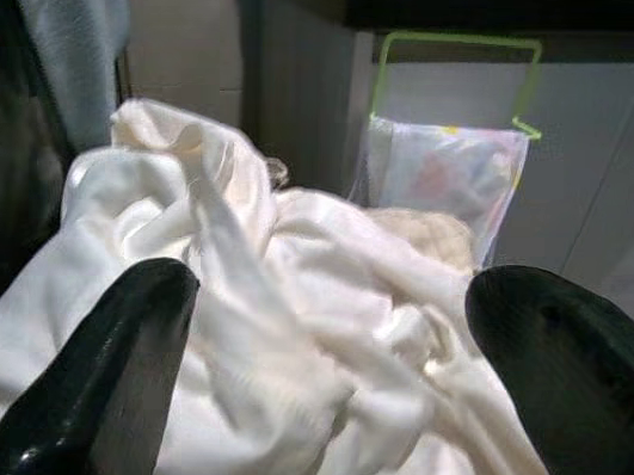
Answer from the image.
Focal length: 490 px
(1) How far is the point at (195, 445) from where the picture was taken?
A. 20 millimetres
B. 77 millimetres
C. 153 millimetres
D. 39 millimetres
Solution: C. 153 millimetres
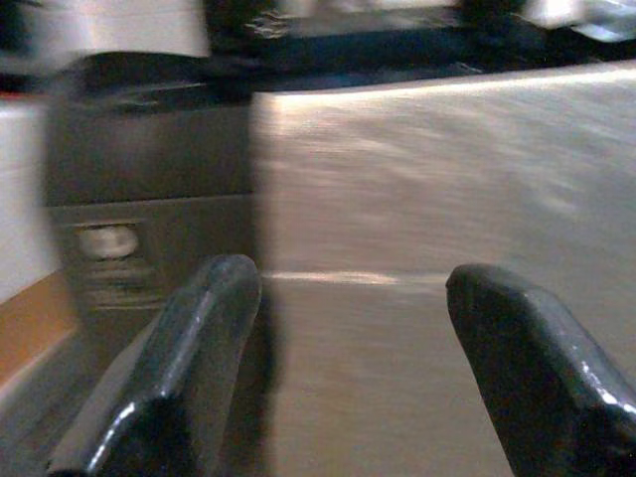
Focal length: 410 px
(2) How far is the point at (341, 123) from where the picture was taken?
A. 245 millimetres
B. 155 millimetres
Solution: A. 245 millimetres
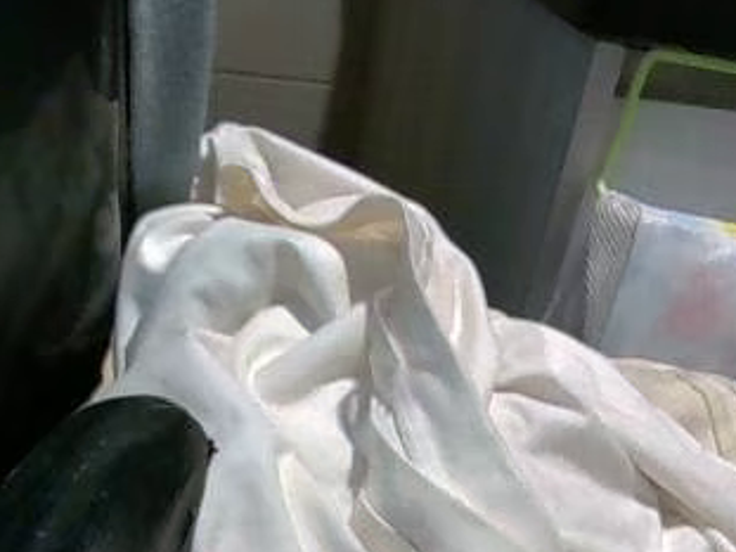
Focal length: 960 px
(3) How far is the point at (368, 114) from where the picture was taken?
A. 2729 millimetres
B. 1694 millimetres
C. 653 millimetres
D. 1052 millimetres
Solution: D. 1052 millimetres
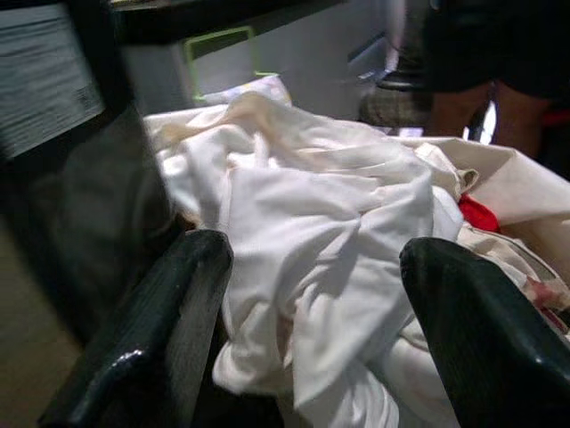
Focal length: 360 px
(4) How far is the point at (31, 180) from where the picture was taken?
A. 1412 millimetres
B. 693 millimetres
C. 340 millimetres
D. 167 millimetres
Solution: D. 167 millimetres
